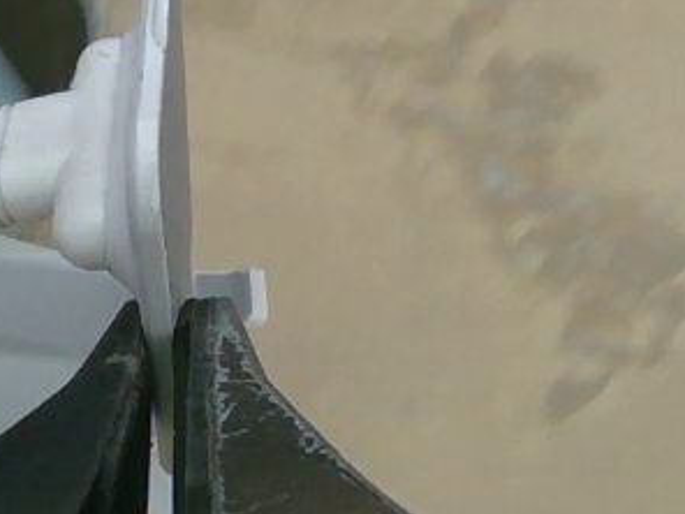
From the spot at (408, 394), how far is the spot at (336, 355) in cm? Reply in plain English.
Somewhere around 2.8cm.
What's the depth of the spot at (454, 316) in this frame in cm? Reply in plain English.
36.8cm, roughly.
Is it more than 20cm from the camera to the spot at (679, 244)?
Yep
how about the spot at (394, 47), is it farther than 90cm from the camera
Nope
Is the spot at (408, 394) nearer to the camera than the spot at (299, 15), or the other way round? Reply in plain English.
It looks like the spot at (408, 394) is nearer.
